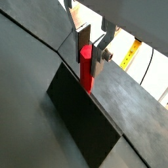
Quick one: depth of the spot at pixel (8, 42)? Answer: approx. 0.203 m
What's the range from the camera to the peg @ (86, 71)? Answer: approx. 0.143 m
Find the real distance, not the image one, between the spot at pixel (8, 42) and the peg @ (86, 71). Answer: approx. 0.170 m
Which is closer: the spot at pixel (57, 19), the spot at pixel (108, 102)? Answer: the spot at pixel (108, 102)
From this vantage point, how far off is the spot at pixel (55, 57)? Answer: approx. 0.410 m
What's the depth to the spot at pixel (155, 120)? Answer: approx. 0.350 m
